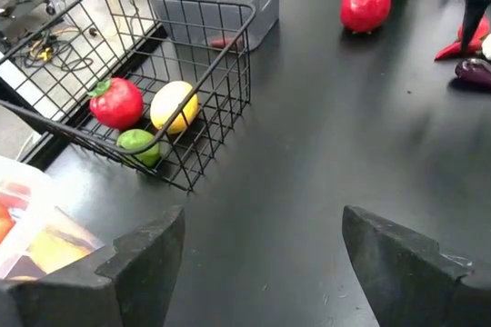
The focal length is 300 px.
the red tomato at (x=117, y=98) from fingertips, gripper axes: 17.0 cm to the left / 0.7 cm up / 29.6 cm forward
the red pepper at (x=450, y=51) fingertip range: 42.5 cm
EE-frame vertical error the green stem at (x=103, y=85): 2.2 cm up
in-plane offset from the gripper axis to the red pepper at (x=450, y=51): 27.1 cm to the right / 6.7 cm up
